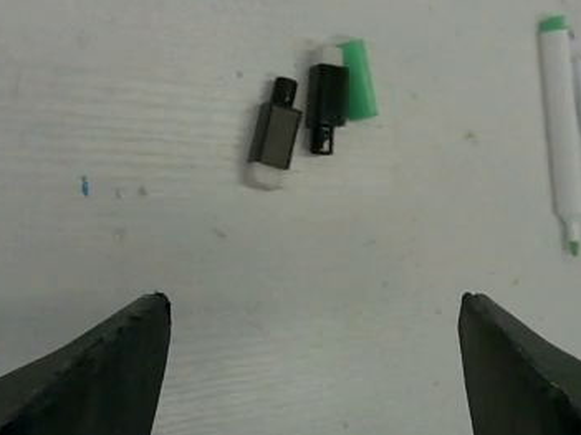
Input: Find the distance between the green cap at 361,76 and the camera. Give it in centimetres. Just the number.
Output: 24.5
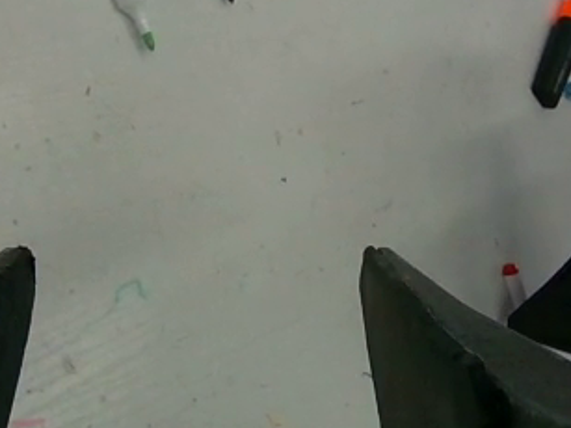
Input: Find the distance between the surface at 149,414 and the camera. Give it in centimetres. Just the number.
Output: 29.4
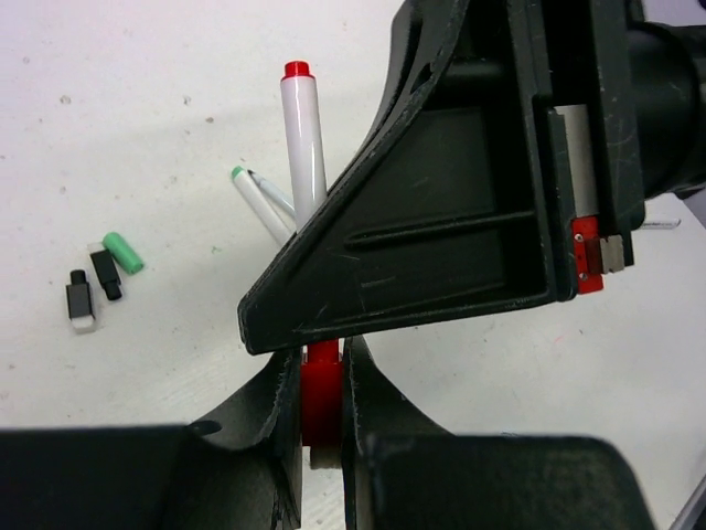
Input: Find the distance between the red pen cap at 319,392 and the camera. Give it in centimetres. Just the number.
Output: 11.2
